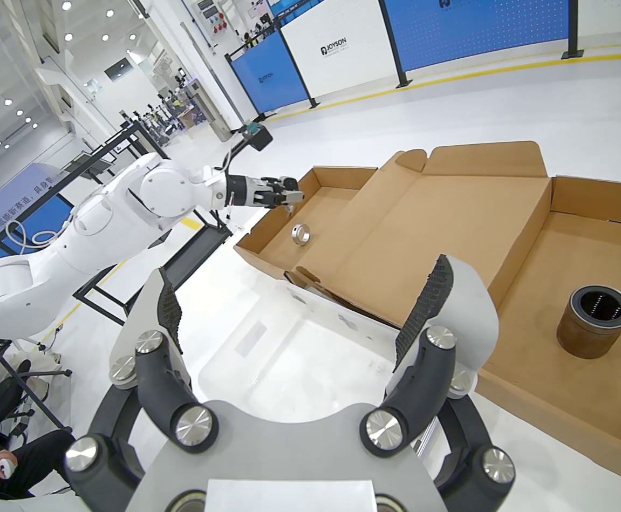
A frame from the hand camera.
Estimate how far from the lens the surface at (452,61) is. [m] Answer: Estimated at 2.368 metres.
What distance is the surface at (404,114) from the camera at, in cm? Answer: About 233.0 centimetres.
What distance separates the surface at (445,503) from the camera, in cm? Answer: About 5.8 centimetres from the camera.
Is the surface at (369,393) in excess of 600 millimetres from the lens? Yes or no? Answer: No
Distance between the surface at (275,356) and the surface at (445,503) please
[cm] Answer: 42.4 centimetres
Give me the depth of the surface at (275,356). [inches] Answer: 17.8 inches or so.
